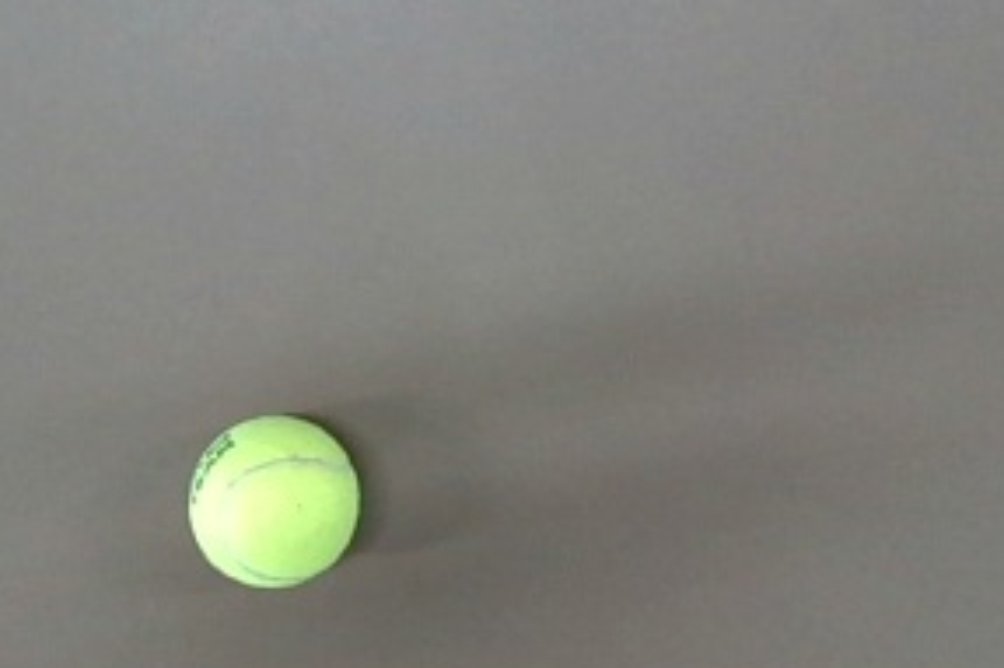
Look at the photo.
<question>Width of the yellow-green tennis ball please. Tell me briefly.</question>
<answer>The yellow-green tennis ball has a width of 6.7 cm.</answer>
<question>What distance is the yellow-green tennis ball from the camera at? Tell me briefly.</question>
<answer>Seen from the camera, the yellow-green tennis ball lies at a depth of 50.5 cm.</answer>
